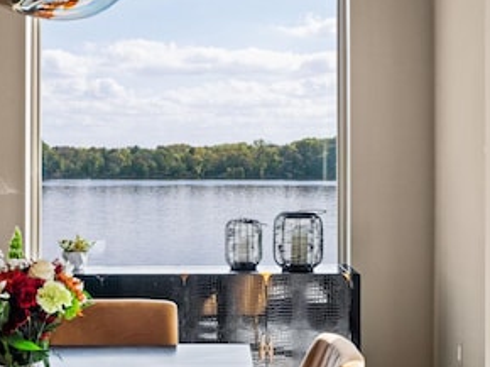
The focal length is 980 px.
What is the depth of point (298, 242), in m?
4.934
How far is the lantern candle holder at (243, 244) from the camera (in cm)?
494.1
